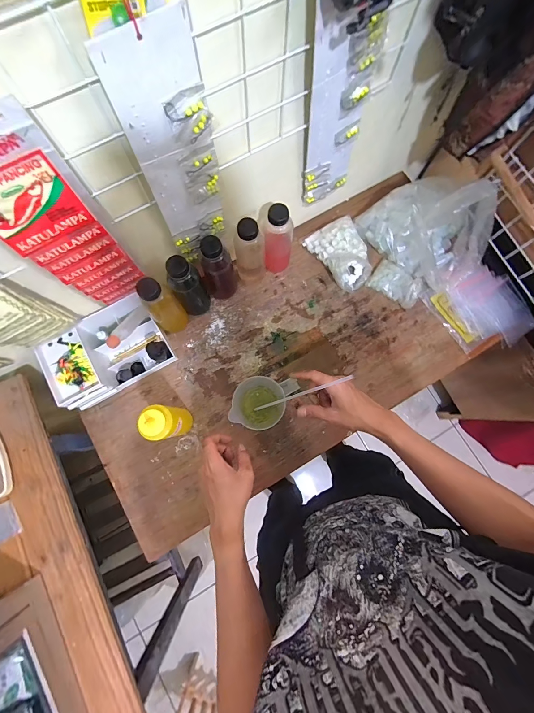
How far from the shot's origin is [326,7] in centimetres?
33.5

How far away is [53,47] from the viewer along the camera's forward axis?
27.5 cm

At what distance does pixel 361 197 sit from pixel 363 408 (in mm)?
580

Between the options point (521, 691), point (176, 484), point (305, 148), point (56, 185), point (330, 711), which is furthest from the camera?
point (176, 484)

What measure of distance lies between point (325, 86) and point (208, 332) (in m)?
0.49

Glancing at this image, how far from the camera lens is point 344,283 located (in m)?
0.73

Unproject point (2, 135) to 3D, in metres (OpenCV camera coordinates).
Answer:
(-0.240, -0.200, 0.281)

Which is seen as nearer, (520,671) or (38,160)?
(520,671)

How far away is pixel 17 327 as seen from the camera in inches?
18.57

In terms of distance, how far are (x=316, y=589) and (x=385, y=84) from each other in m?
0.74

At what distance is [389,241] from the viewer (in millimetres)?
718

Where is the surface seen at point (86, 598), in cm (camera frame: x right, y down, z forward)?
(-31.5, 42.1, 54.0)

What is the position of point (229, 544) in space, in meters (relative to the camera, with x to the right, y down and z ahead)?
(-0.052, 0.260, 0.429)

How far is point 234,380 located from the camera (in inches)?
27.99

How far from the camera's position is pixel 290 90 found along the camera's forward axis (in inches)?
17.23

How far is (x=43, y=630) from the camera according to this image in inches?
19.77

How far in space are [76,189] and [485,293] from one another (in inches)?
32.49

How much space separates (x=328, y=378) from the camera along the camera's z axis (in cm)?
50.1

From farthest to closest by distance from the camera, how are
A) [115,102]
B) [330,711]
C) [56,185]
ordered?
[56,185] > [115,102] > [330,711]

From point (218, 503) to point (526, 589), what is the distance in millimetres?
351

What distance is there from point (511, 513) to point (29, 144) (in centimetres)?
65.9

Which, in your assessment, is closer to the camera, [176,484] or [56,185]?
[56,185]

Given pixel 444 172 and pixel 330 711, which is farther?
pixel 444 172
